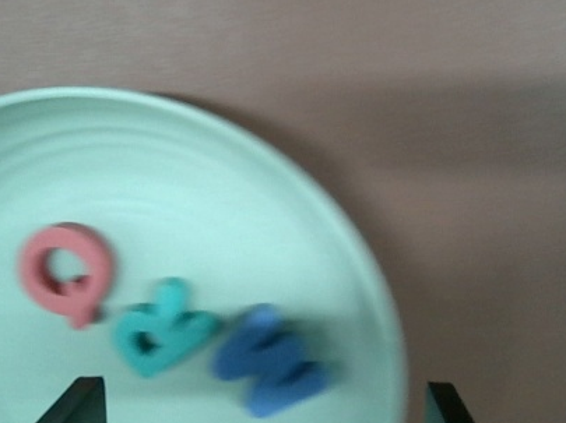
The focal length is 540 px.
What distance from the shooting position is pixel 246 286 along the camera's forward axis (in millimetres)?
199

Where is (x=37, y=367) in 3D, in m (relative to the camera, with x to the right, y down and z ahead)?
(-0.096, 0.061, 0.214)

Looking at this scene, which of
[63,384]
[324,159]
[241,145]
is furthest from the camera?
[63,384]

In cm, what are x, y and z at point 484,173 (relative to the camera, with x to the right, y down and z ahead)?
(7.0, -1.3, 18.6)

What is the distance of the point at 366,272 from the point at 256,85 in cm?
7.3

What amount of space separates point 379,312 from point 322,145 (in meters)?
0.060

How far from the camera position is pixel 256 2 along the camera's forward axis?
0.179m

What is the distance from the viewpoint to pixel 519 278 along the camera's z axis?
0.194 metres

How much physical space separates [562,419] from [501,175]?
0.101 m

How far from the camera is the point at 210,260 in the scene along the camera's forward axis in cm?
19.7

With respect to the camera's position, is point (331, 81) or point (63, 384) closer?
point (331, 81)

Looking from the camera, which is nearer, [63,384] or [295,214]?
[295,214]

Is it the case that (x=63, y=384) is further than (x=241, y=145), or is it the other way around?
(x=63, y=384)

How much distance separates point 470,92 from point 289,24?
0.065m

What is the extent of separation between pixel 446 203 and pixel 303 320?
0.219ft

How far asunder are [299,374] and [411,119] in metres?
0.100

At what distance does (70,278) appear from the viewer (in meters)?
0.202

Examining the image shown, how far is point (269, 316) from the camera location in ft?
0.644

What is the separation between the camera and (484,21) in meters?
0.175

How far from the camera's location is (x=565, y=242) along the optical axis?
0.190 m

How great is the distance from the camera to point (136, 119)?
176 mm

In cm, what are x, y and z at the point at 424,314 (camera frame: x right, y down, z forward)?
(5.3, 3.8, 20.0)

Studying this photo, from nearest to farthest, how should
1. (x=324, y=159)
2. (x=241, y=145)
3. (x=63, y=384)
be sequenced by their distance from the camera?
1. (x=241, y=145)
2. (x=324, y=159)
3. (x=63, y=384)
